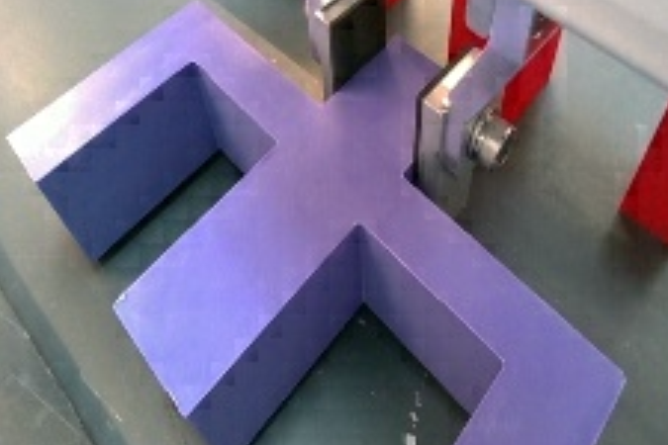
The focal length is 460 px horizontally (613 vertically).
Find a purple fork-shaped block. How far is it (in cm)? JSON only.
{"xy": [325, 221], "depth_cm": 12.2}
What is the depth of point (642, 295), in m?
0.141
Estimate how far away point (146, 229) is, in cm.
16.1
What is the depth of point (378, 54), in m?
0.150
